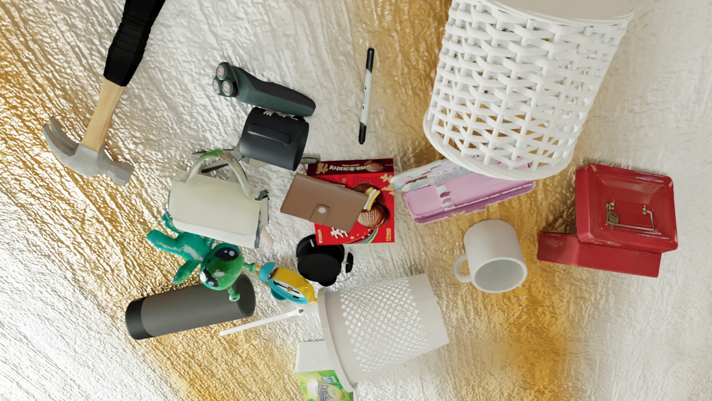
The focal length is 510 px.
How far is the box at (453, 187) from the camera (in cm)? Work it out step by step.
Edges: (409, 210), (534, 182)
Real size ≈ 19.7 cm
Apparent size = √((534 - 409)² + (210 - 182)²) = 128 px
Distance = focal length · real size / apparent size = 510 · 19.7 / 128 = 78.5 cm
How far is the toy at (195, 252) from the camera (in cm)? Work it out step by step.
Edges: (146, 236), (236, 279)
Real size ≈ 17.5 cm
Apparent size = √((236 - 146)² + (279 - 236)²) = 100 px
Distance = focal length · real size / apparent size = 510 · 17.5 / 100 = 89.2 cm
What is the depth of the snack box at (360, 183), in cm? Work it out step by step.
Edges: (306, 173), (394, 173)
Real size ≈ 14.4 cm
Apparent size = 394 - 306 = 88 px
Distance = focal length · real size / apparent size = 510 · 14.4 / 88 = 83.5 cm
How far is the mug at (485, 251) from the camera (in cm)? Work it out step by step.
Edges: (453, 268), (527, 268)
Real size ≈ 12.8 cm
Apparent size = 527 - 453 = 74 px
Distance = focal length · real size / apparent size = 510 · 12.8 / 74 = 88.2 cm
